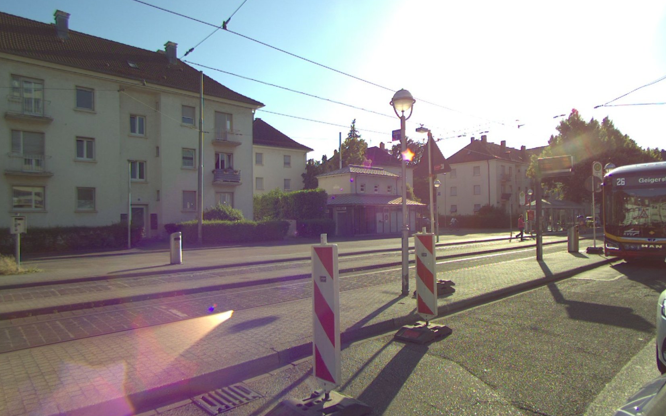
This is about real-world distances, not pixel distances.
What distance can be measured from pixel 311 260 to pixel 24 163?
1774cm

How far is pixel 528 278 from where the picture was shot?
926 centimetres

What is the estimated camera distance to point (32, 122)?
2103cm

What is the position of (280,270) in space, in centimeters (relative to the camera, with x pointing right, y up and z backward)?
(-151, -169, -1119)

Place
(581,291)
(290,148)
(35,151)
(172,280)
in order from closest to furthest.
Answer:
(581,291)
(172,280)
(35,151)
(290,148)

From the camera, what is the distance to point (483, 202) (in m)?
63.4

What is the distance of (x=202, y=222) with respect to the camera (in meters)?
23.4

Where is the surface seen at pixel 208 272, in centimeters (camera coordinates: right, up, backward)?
(-374, -187, -1174)

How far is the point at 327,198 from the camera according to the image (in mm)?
32188

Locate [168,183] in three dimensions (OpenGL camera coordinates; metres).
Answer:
(-11.11, 1.56, -26.29)

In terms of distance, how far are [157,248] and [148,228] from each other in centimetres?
631

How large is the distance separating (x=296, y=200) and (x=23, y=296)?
81.1 feet

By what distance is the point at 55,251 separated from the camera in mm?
18272

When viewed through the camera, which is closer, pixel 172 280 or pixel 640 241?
pixel 172 280

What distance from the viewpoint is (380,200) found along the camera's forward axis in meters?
35.3

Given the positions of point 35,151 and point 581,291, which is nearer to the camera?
point 581,291

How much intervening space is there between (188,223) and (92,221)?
5.84 metres

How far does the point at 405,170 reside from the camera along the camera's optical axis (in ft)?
24.9

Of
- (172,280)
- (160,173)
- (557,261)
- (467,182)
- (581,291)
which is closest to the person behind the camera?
(581,291)

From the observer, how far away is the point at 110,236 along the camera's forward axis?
23.7m

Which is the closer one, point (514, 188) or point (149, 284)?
point (149, 284)

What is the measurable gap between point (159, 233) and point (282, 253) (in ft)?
41.0

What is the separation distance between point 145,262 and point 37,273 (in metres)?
3.55
